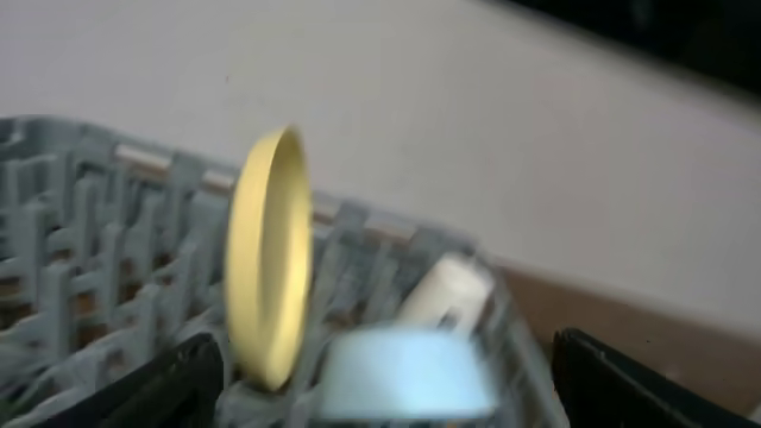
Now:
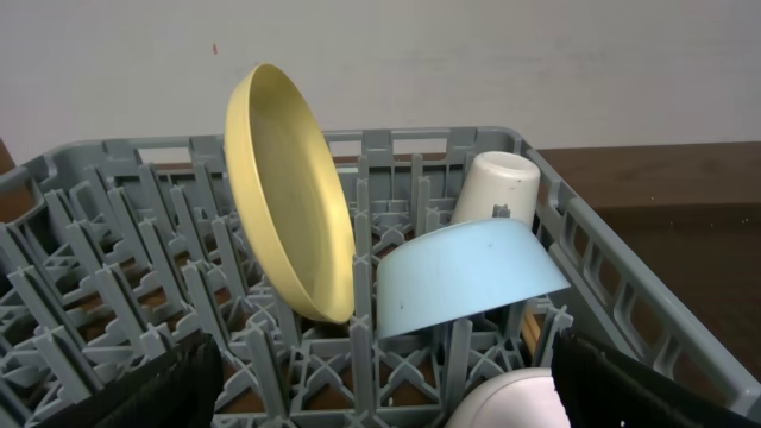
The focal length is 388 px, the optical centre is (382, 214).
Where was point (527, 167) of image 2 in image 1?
[479, 284]
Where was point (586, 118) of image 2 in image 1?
[533, 247]
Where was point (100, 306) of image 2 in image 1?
[15, 295]
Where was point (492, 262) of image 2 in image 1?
[438, 373]
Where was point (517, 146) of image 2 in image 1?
[473, 260]
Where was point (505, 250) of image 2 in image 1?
[451, 365]
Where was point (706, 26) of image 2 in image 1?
[639, 206]
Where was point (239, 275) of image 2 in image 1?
[182, 303]
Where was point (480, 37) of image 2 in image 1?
[465, 151]
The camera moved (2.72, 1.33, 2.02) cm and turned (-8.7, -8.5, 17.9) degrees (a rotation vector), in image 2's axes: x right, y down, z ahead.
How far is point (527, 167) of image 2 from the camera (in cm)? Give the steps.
Match in image 1: (479, 284)
Lens distortion: small
Without the rotation = (479, 284) rotated by (8.7, 8.5, -17.9) degrees = (549, 184)
Disparity in x = 549 - 527 = 22 px
Pixels from centre = 549 - 382 = 167 px
Depth = (focal length × move right - pixels from centre × move ahead) / disparity = (388 × 2.72 - 167 × 2.02) / 22 = (1055.36 - 337.34) / 22 = 718.02 / 22 = 32.6 cm
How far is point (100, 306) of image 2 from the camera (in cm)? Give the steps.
Match in image 1: (15, 295)
Lens distortion: small
Without the rotation = (15, 295) rotated by (8.7, 8.5, -17.9) degrees = (148, 315)
Disparity in x = 148 - 100 = 48 px
Pixels from centre = 148 - 382 = -234 px
Depth = (focal length × move right - pixels from centre × move ahead) / disparity = (388 × 2.72 - (-234) × 2.02) / 48 = (1055.36 - (-472.68)) / 48 = 1528.04 / 48 = 31.8 cm
